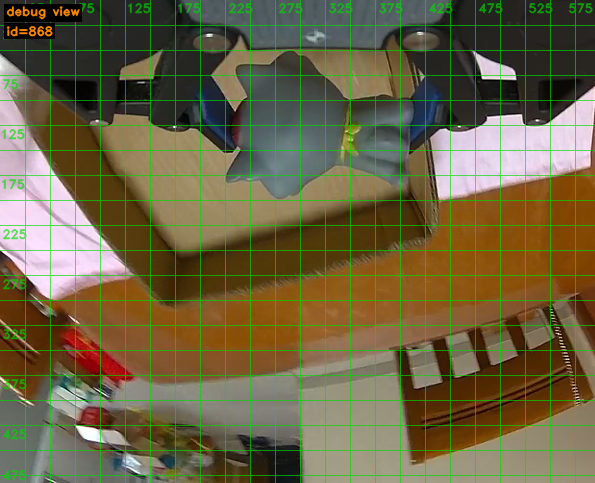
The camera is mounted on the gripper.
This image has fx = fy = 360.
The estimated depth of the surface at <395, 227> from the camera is 0.283 meters.
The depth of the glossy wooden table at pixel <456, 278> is 0.397 meters.
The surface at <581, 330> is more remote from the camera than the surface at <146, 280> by 1.277 meters.
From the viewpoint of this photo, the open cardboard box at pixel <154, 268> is 0.310 meters away.
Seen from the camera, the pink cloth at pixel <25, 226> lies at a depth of 0.332 meters.
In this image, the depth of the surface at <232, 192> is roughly 0.303 meters.
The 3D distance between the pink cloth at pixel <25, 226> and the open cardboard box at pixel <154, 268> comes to 0.199 meters.
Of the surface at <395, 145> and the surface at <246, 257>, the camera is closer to the surface at <395, 145>.
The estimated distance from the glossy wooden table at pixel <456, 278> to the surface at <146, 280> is 0.340 meters.
